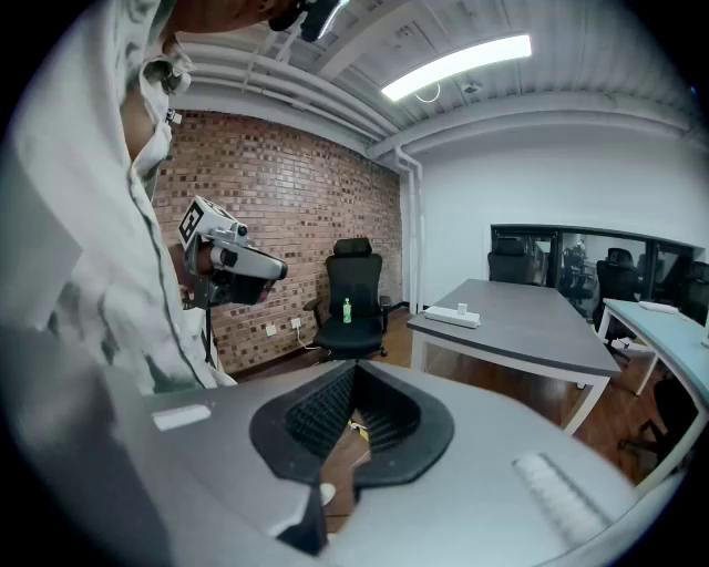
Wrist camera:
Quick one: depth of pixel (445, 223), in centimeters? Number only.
202.9

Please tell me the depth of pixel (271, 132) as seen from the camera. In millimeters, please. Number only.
1090

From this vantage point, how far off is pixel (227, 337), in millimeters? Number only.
1075

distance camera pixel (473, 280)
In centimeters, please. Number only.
128.9

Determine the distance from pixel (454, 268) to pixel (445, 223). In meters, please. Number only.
0.617

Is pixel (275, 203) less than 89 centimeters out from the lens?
no

